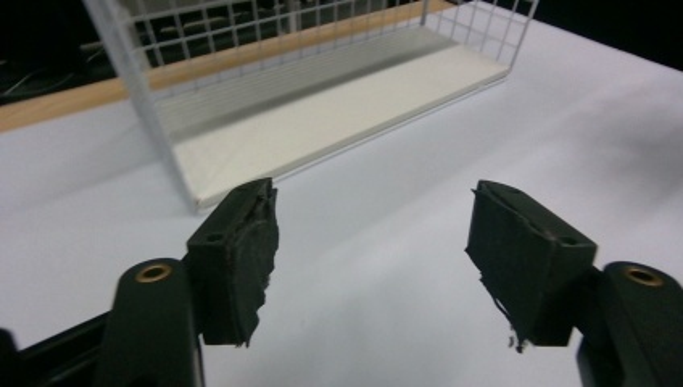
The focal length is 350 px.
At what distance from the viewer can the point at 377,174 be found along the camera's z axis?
1.009ft

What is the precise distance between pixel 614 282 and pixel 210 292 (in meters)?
0.078

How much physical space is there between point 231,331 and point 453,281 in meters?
0.192

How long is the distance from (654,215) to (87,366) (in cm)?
37.7

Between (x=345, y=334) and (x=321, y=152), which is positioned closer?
(x=345, y=334)

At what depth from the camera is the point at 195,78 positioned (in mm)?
390

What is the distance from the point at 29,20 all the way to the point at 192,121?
4.547 feet

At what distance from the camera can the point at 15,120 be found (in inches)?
14.21

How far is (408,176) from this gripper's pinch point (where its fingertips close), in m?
0.203

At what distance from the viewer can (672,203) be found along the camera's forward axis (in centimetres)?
29.5

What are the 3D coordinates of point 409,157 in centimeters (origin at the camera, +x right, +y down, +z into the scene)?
(6.3, -3.4, 32.5)

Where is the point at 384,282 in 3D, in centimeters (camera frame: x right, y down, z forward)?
(2.9, 6.0, 23.6)

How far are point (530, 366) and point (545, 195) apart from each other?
15.2 centimetres

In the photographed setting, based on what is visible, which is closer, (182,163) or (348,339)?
(348,339)

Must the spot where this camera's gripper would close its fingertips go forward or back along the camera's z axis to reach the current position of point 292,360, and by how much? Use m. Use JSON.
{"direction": "forward", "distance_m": 0.088}

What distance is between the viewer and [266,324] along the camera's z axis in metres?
0.214

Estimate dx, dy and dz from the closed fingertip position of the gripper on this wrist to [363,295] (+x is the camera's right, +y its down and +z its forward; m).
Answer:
(0.004, 0.065, 0.117)

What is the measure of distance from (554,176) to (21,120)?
20.89 inches

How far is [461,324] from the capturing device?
0.217m

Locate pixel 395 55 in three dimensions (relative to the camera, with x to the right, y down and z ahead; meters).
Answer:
(0.067, -0.173, 0.436)

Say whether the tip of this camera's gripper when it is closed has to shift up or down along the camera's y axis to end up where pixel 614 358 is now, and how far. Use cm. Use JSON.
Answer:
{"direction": "down", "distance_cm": 2.7}

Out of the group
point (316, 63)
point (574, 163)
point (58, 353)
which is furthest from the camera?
point (316, 63)

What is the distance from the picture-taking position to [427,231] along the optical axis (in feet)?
0.875

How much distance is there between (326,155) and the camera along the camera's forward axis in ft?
1.046

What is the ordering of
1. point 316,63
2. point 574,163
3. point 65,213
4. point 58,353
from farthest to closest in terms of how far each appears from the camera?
point 316,63 > point 574,163 > point 65,213 > point 58,353

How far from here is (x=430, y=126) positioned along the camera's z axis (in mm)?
359

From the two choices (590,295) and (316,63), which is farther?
(316,63)
